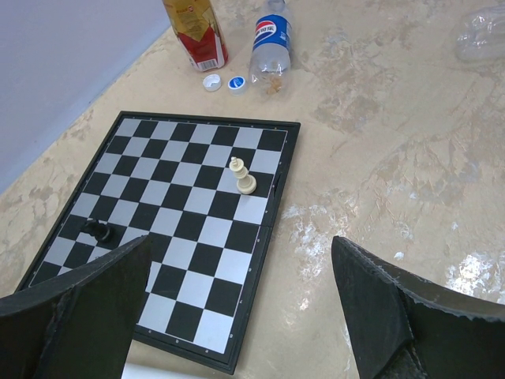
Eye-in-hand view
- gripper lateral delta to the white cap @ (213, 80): Left: 6.6 centimetres.
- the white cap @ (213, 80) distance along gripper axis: 41.9 centimetres.
